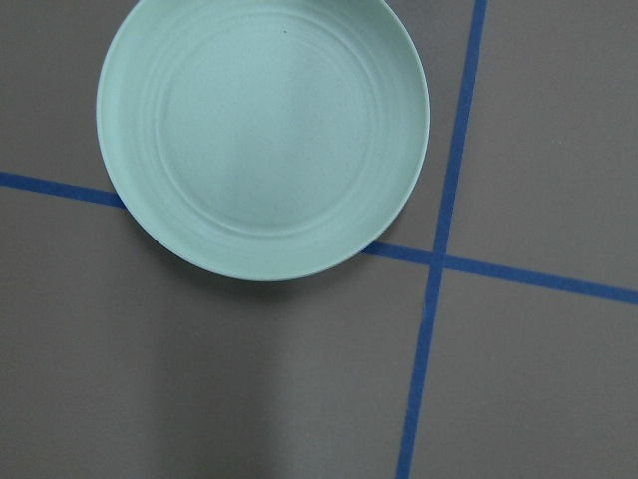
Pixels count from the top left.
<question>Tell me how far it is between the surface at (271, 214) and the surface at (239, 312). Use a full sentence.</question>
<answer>distance from the surface at (271, 214) to the surface at (239, 312) is roughly 78 millimeters</answer>
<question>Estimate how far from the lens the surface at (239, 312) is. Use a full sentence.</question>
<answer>The camera is separated from the surface at (239, 312) by 347 millimeters.</answer>
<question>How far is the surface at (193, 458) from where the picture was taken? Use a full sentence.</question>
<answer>In this image, the depth of the surface at (193, 458) is roughly 343 millimeters.</answer>
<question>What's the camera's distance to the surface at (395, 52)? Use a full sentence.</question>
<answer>The surface at (395, 52) has a depth from the camera of 334 millimeters.</answer>
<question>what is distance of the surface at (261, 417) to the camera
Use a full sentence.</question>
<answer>Looking through the camera, the surface at (261, 417) is about 346 millimeters away.</answer>
